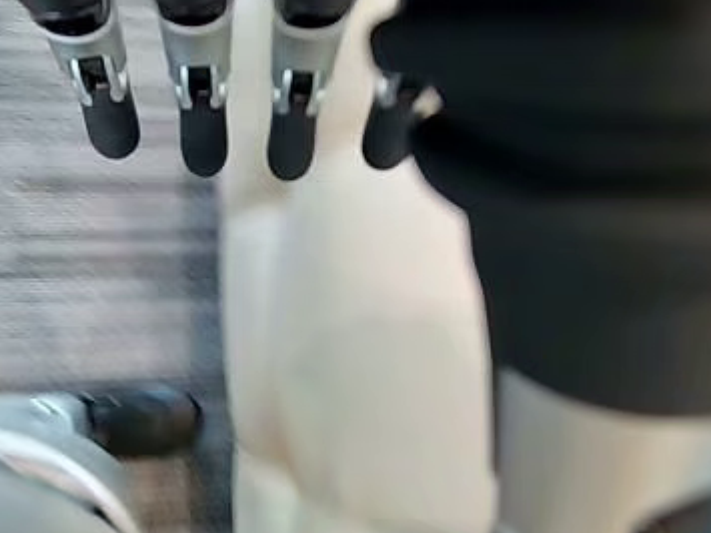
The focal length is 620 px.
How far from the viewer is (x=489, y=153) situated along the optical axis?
6.2cm

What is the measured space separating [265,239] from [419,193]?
12.4cm

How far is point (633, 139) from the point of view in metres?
0.052

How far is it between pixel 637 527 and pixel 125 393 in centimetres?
62.6

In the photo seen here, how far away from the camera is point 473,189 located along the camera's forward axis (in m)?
0.063

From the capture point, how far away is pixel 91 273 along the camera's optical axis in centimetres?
61.7

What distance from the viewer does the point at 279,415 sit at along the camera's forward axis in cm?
40.7

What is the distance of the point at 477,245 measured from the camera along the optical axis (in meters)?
0.067

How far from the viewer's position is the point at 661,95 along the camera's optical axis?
4.9 cm

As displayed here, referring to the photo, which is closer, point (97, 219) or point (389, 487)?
point (389, 487)

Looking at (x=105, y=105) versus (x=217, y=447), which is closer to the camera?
(x=105, y=105)

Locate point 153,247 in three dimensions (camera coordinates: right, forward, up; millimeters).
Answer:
(-215, 641, 20)

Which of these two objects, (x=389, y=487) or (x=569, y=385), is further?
(x=389, y=487)

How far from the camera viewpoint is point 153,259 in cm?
64.0

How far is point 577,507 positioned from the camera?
5.7cm

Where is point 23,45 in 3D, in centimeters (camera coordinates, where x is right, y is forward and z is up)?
(-34.6, 62.0, 23.0)

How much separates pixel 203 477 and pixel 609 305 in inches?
25.28

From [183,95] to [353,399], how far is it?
0.708ft

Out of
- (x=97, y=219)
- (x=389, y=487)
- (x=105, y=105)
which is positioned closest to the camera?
(x=105, y=105)

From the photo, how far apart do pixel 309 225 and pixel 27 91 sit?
1.409 ft

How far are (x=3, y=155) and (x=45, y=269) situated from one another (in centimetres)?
12.3

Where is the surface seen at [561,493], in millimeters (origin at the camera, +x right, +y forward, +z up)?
(18, 58, -21)

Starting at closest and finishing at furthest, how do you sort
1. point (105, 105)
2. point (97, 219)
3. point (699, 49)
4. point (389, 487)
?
point (699, 49)
point (105, 105)
point (389, 487)
point (97, 219)
